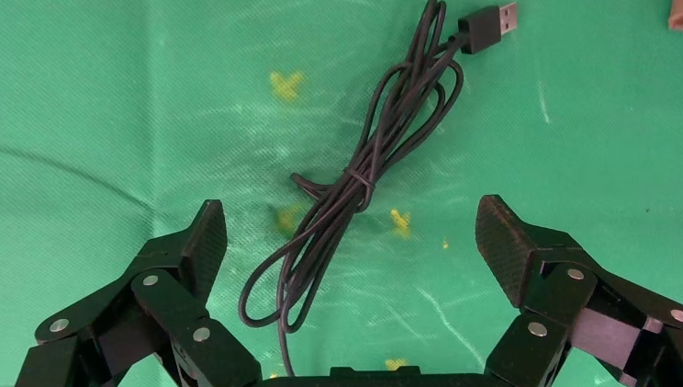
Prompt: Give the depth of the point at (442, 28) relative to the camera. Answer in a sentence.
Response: The camera is 181 mm from the point at (442, 28).

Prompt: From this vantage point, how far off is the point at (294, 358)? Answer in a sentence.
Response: The camera is 198 mm from the point at (294, 358).

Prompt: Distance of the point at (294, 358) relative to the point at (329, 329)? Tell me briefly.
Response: 22 mm

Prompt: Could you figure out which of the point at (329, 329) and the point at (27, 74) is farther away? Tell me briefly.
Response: Looks like the point at (329, 329).

